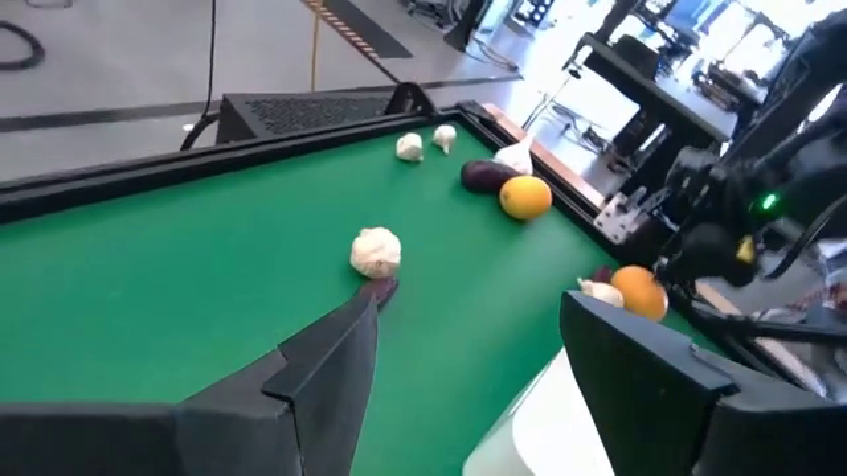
The distance from the fingertips to the whitish garlic-like bulb at (x=375, y=253) is 27.1 centimetres.
